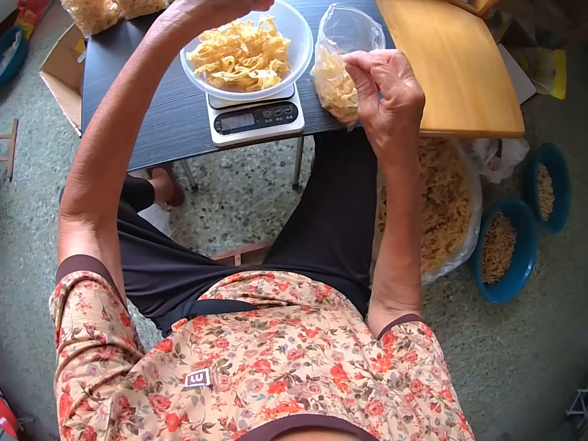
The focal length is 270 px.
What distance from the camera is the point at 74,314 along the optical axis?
0.15 metres

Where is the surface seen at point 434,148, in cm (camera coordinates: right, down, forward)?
(45.6, -22.1, 77.1)

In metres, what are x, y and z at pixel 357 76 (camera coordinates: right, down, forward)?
(0.070, -0.148, 0.250)

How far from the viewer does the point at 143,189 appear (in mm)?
674

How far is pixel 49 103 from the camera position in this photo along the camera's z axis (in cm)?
86.7

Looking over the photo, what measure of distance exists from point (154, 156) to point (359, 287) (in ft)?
1.32

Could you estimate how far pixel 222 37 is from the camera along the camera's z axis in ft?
0.96

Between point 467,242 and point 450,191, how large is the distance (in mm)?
180

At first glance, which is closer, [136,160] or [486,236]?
[136,160]

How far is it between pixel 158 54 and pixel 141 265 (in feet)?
1.24

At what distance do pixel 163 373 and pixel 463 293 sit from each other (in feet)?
3.98

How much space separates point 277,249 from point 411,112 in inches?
14.27

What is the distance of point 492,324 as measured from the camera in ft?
3.49

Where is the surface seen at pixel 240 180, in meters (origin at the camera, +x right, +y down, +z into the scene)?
(-0.178, -0.134, 0.896)

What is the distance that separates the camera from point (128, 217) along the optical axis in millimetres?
465

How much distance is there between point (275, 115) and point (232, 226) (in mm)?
586

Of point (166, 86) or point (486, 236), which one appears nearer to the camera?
point (166, 86)

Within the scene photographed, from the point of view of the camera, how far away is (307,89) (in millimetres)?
388

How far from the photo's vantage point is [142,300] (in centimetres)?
43.8

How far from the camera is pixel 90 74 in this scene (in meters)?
0.36
